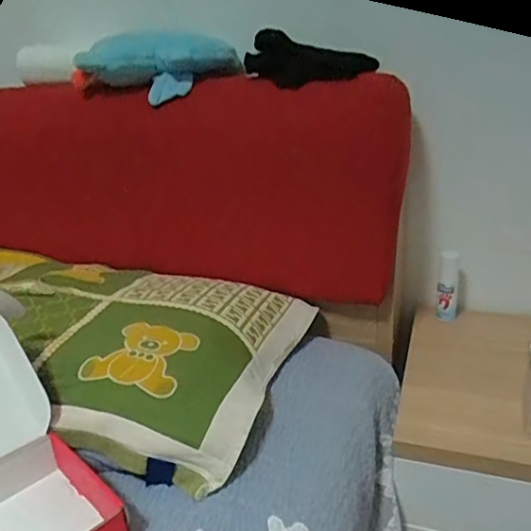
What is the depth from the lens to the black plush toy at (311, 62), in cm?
92.8
